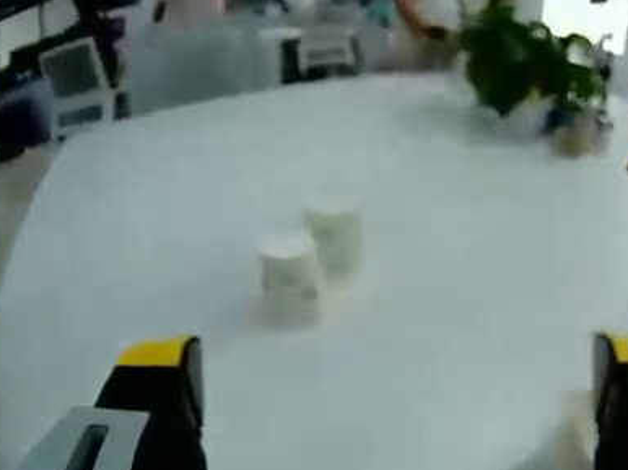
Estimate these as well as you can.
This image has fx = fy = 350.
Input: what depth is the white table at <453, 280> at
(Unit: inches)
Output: 14.0 in
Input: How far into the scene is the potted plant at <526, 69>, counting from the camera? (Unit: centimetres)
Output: 53.7 cm
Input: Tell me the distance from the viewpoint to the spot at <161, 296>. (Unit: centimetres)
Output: 36.3 cm
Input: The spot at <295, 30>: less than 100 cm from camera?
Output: No
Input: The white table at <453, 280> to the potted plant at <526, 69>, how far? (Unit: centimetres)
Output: 49.7 cm
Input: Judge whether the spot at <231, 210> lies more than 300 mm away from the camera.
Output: Yes
